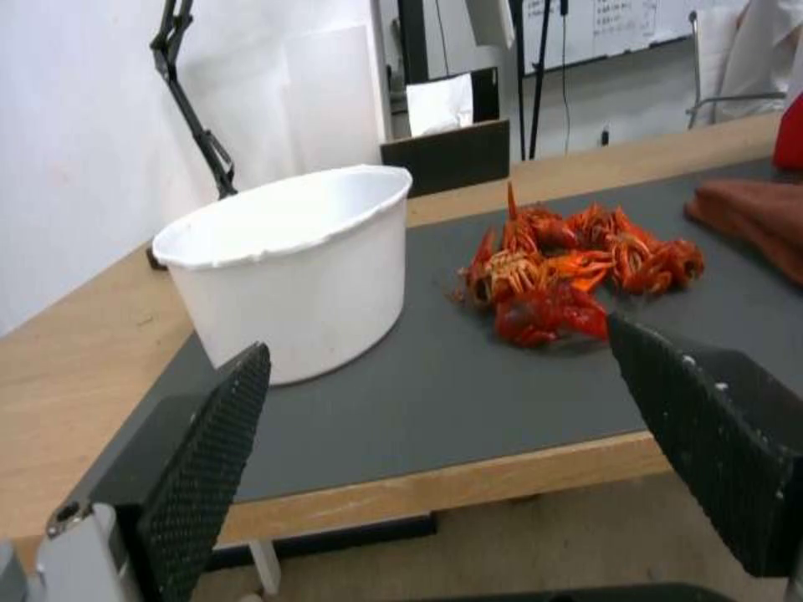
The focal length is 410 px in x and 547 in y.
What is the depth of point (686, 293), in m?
0.359
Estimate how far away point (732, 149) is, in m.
0.693
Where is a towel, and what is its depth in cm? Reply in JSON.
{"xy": [759, 214], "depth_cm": 39.1}
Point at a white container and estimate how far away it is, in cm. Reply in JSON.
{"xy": [291, 264], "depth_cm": 29.2}
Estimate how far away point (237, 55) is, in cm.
80.1
